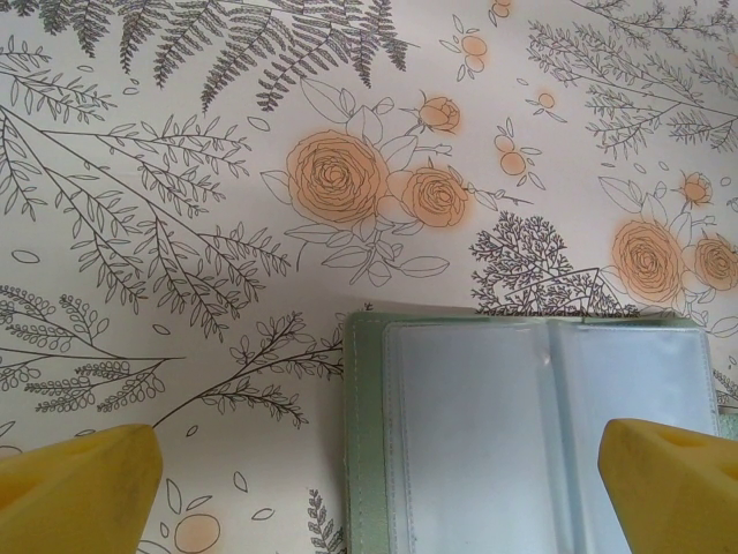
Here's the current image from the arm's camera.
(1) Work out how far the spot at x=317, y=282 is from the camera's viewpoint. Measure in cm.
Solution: 16.3
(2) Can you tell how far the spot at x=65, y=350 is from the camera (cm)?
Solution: 13.7
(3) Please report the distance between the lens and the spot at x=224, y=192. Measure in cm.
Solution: 16.3
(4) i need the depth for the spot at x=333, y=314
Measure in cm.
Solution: 16.2
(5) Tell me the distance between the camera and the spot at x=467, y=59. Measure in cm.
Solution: 20.7
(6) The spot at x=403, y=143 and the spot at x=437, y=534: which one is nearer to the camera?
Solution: spot at x=437, y=534
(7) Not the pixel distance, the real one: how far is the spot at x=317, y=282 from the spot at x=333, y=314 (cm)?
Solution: 1.3
